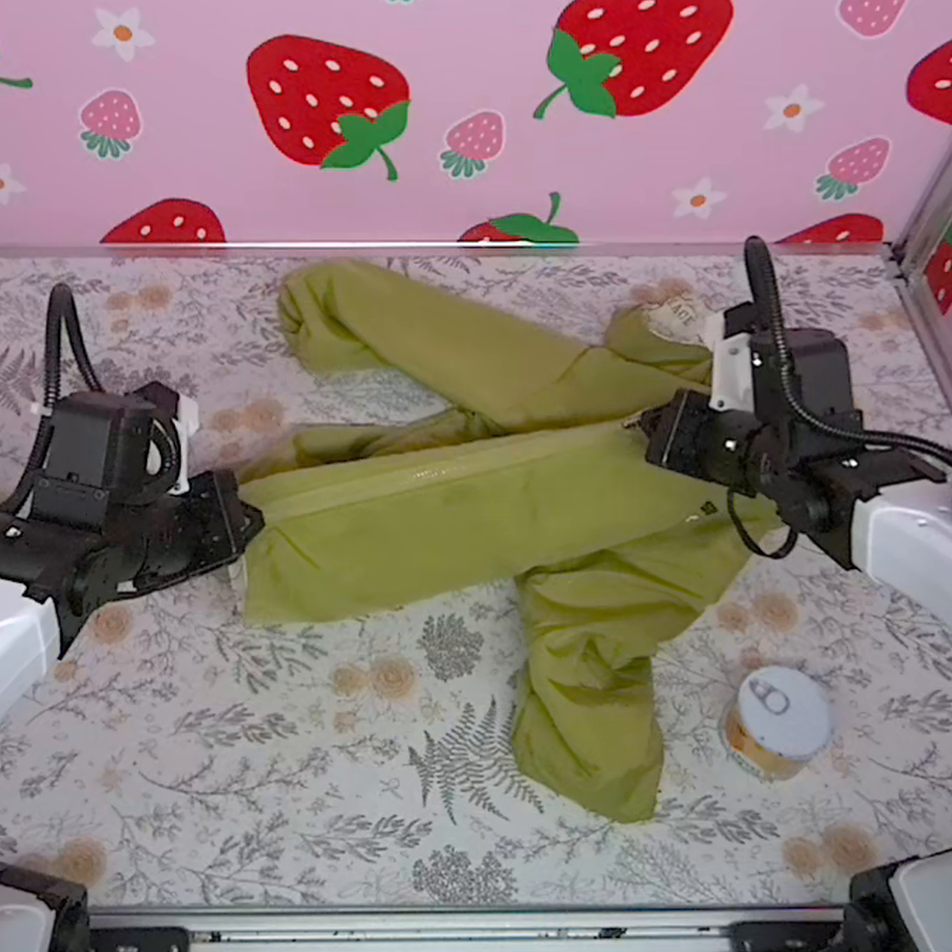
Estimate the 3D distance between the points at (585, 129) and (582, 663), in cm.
59.0
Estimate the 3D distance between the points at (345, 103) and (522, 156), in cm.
21.3
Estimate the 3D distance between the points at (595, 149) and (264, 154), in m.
0.379
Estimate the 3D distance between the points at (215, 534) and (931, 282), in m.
0.993
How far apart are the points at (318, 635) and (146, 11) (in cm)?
64.1
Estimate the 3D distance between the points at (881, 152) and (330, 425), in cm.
70.7
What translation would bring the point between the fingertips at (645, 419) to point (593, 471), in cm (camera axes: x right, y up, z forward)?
-4.7, -4.6, -0.2
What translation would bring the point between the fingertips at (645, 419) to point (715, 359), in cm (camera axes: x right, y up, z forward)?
3.5, 5.5, -8.3
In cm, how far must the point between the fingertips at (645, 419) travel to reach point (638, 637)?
19.4
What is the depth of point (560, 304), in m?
1.196
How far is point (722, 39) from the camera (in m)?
1.065
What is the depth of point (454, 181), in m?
1.200
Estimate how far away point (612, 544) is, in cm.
92.5
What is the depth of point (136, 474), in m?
0.670
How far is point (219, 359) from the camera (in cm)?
113.9
